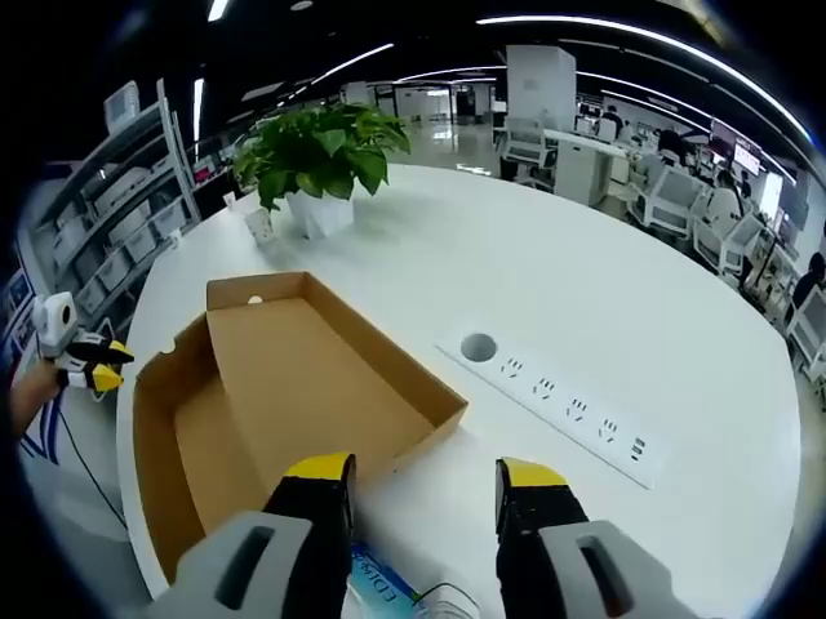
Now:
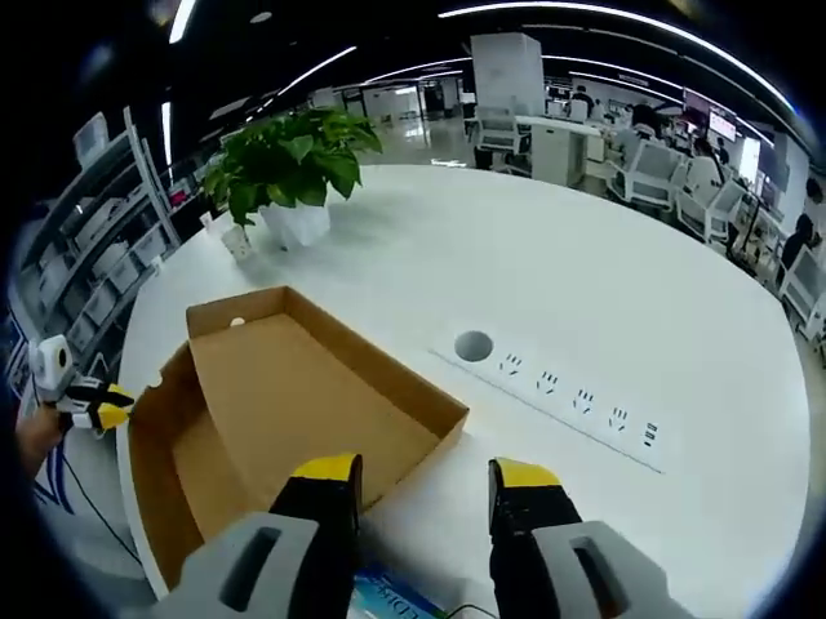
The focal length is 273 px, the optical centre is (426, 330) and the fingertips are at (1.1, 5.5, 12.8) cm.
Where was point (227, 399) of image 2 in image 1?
[241, 370]
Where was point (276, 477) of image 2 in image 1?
[283, 456]
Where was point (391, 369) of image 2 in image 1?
[398, 359]
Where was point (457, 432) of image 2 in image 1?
[453, 423]
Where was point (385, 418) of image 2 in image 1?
[386, 404]
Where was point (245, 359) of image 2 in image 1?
[261, 335]
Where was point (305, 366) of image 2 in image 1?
[317, 348]
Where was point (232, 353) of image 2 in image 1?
[249, 330]
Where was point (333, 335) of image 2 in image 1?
[346, 322]
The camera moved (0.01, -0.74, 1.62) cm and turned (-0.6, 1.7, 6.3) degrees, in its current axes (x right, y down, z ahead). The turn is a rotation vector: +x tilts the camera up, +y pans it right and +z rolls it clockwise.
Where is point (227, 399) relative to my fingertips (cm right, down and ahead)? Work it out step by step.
Same point in image 1: (241, 370)
Lens distortion: too large to triangulate
Depth by eye ≈ 18.7 cm
Right of the camera ≈ -17.3 cm
Down from the camera ≈ 5.9 cm
From the fingertips = (right, down, depth) − fingertips = (-17.3, 5.9, 18.7) − (1.1, 5.5, 12.8) = (-18.4, 0.4, 5.9) cm
Would the fingertips close on that exact spot? no
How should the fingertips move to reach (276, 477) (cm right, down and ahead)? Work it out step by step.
Same point in image 1: (283, 456)
Lens distortion: too large to triangulate
Depth by eye ≈ 14.3 cm
Right of the camera ≈ -10.0 cm
Down from the camera ≈ 9.8 cm
From the fingertips = (right, down, depth) − fingertips = (-10.0, 9.8, 14.3) − (1.1, 5.5, 12.8) = (-11.1, 4.3, 1.5) cm
Would the fingertips close on that exact spot? no
